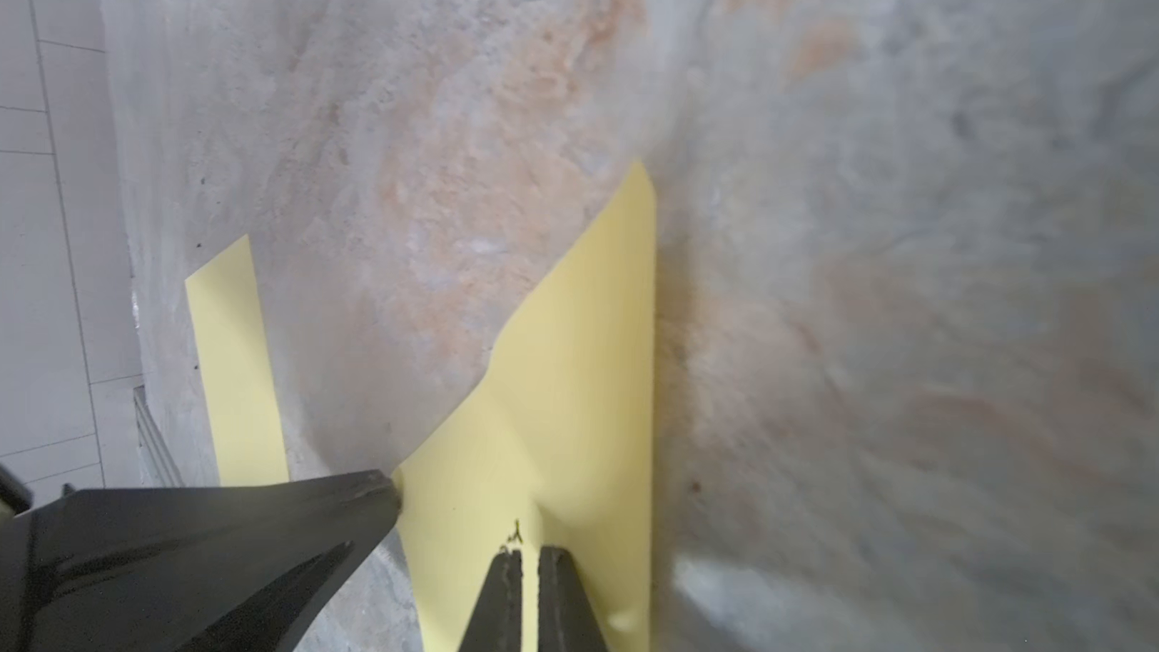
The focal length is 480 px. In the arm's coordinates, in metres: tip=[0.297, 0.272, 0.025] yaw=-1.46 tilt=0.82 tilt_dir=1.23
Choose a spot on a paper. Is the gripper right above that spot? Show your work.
Paper: at (533, 463)
Going straight down, the gripper lands at: (571, 543)
Error right in the image ≈ -0.011 m
Error up in the image ≈ 0.013 m
Image right, in the arm's axes = (cos(yaw), sin(yaw)) = (cos(-1.46), sin(-1.46)) = (0.111, -0.994)
Image up, in the arm's axes = (-sin(yaw), cos(yaw)) = (0.994, 0.111)
Move = error right × image right + error up × image up = -0.011 × (0.111, -0.994) + 0.013 × (0.994, 0.111) = (0.012, 0.012) m
Target = tip + move = (0.297, 0.272) + (0.012, 0.012) = (0.309, 0.284) m
Length of the move = √(0.012² + 0.012²) = 0.017 m
Lined up (within 0.02 m)? 0.017 < 0.02, so yes
